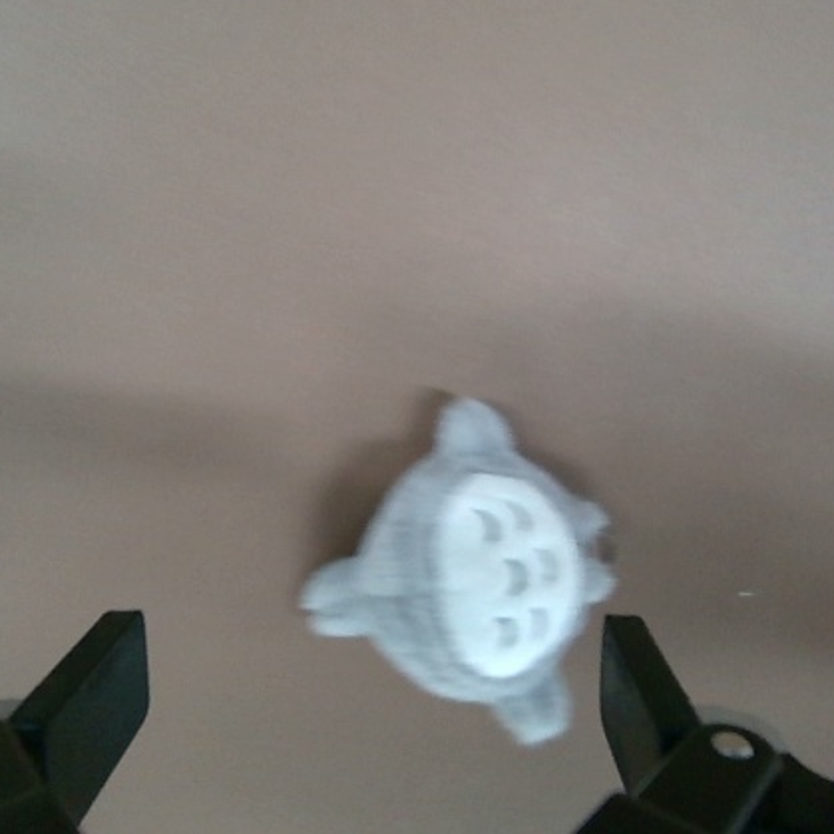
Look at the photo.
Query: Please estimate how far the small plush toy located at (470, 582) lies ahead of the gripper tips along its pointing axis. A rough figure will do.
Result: 10 centimeters
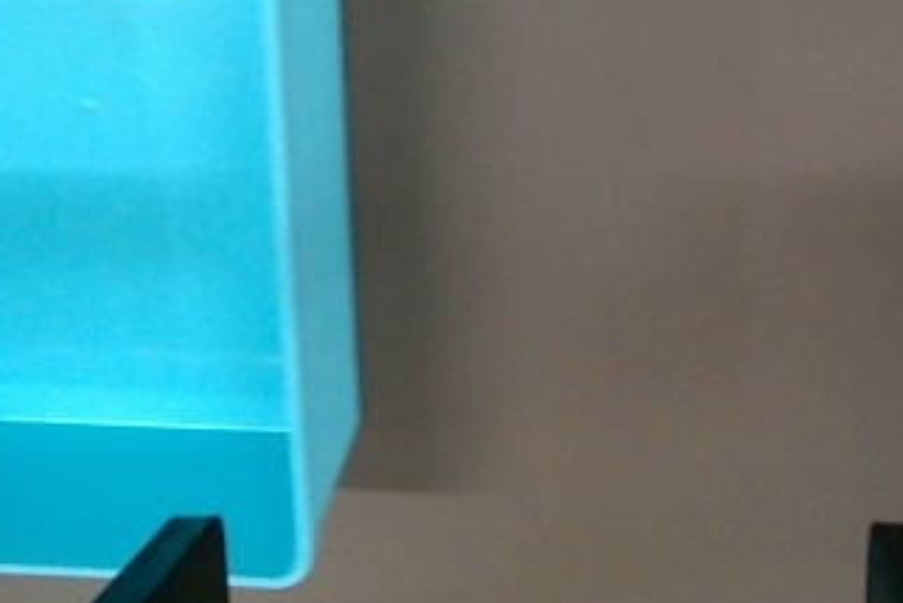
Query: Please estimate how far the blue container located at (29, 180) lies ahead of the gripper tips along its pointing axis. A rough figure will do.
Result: 31 centimeters
